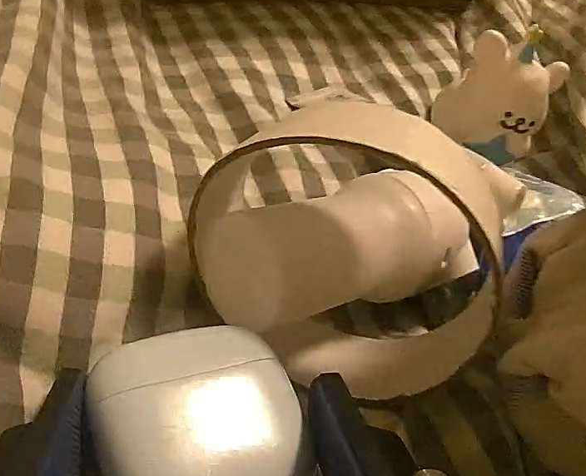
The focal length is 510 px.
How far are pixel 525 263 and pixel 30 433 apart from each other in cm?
12.9

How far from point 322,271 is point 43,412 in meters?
0.070

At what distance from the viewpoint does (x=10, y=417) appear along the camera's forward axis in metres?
0.092

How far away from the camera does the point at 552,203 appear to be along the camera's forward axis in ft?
0.630

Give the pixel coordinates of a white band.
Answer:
(353, 118)

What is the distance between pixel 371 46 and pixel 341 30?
0.021 meters

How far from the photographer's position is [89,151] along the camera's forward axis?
0.496 ft

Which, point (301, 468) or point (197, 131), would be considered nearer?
point (301, 468)

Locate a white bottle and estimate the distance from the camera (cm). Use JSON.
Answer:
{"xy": [303, 260], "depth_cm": 12.0}

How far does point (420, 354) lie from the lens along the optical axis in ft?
0.468

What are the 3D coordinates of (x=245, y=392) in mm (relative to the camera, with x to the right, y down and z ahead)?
(-9, 32, 104)

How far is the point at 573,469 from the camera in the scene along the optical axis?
11.8 cm

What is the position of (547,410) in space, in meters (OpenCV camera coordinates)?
(0.072, 0.046, 0.124)

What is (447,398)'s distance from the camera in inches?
5.51

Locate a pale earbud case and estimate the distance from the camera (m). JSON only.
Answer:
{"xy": [199, 443], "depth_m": 0.095}

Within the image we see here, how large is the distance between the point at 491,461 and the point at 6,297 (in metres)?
0.134

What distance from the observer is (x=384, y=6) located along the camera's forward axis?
30.2 cm

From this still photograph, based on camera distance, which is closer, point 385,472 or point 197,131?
point 385,472

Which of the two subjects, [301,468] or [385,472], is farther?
[301,468]

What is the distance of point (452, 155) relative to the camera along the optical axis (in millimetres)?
112
